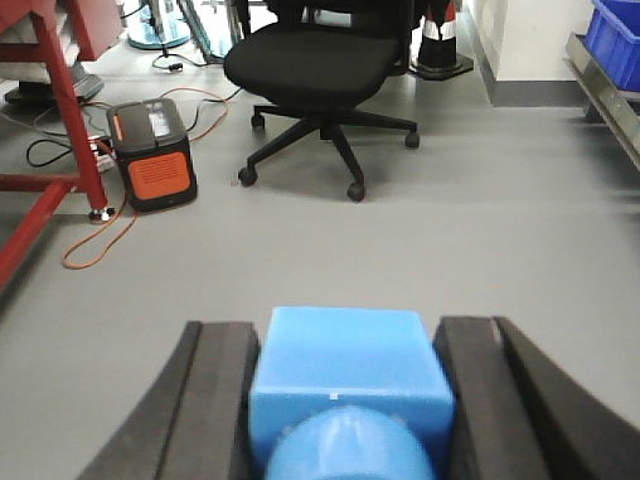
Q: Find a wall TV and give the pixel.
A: wall TV not found
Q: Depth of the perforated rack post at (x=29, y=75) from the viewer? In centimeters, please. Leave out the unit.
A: can't see any perforated rack post
Q: How much further from the lens than the spot at pixel (x=378, y=402) is the spot at pixel (x=580, y=281)? In centimeters, please. Leave out the unit.
A: 155
Q: At what distance from the camera does the bright blue block at (x=350, y=398) appear? In centimeters, please. Leave out the unit.
A: 9
Q: how far the spot at pixel (x=115, y=462) from the spot at pixel (x=108, y=169)
In centimeters, please. Leave out the unit.
A: 221
